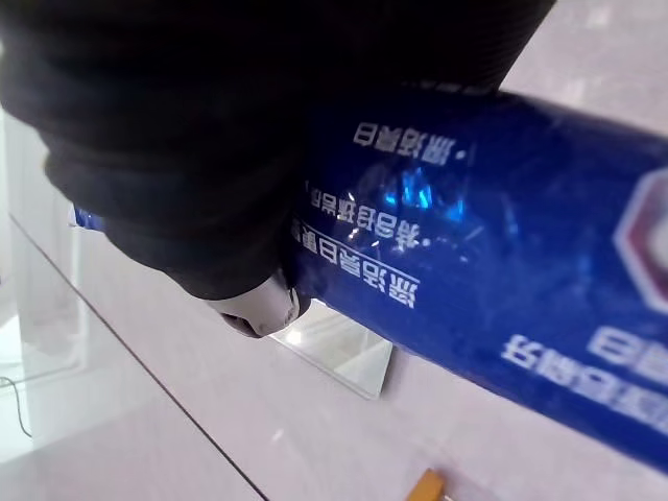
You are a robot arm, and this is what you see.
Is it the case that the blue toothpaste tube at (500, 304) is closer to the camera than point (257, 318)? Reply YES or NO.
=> YES
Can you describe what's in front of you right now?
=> My black gripper is up against a shiny blue package with upside-down printing on it. Below is a pale, glossy surface crossed by a thin dark line, with a flat, reflective square plate on it. Part of an orange object shows at the bottom edge.
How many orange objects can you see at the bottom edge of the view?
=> One
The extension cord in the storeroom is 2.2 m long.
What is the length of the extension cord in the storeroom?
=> 2.2 m
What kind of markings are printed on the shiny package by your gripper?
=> White Chinese characters
